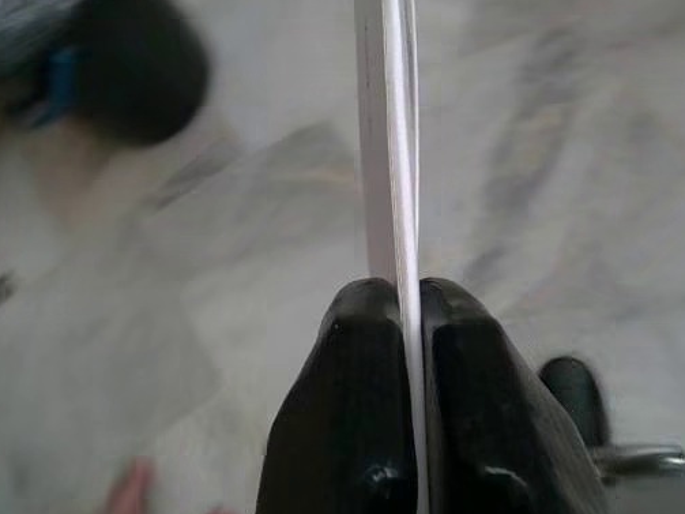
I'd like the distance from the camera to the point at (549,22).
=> 79.8 centimetres or so.
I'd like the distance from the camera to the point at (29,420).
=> 87.7 centimetres or so.
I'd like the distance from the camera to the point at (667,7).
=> 79.3 centimetres or so.
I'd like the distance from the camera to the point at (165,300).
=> 84.2 centimetres or so.
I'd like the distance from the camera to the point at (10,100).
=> 73.1 centimetres or so.
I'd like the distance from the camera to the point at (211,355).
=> 80.5 centimetres or so.
